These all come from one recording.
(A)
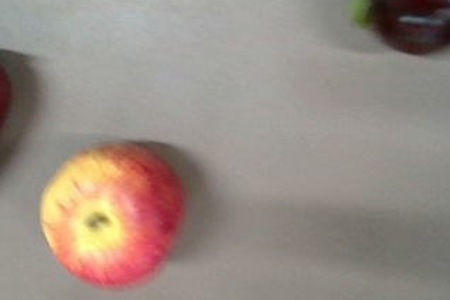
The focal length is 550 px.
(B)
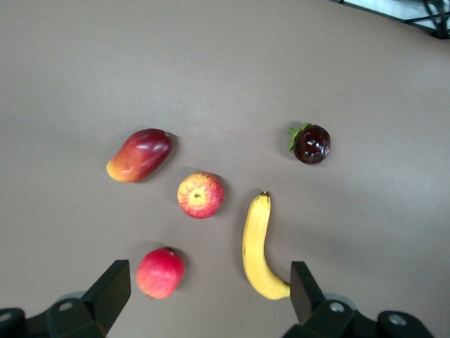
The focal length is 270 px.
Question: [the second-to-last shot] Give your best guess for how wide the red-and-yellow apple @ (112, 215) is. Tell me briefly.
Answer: Around 2.7in, I'd say.

